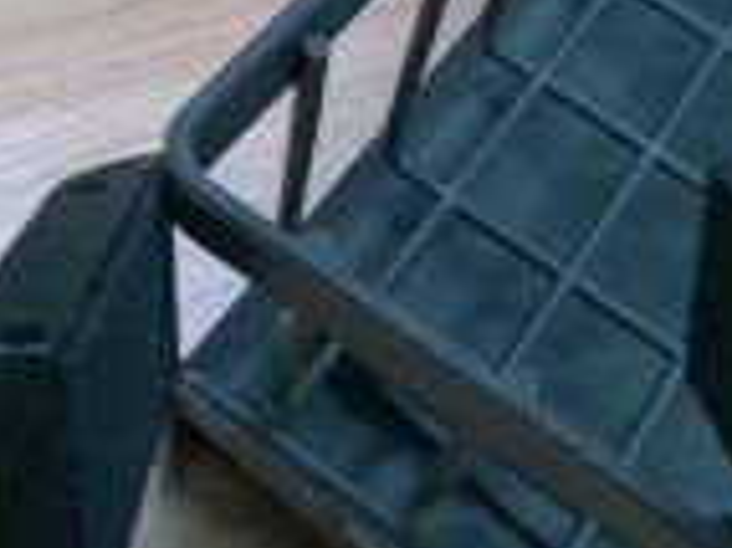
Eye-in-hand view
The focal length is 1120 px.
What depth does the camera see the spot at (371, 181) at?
20.2 centimeters
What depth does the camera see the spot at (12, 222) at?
20.0 centimeters
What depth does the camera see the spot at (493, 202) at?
20.3 centimeters
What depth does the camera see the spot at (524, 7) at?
22.4 centimeters
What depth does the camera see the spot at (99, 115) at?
21.1 centimeters
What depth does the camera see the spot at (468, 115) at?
21.1 centimeters
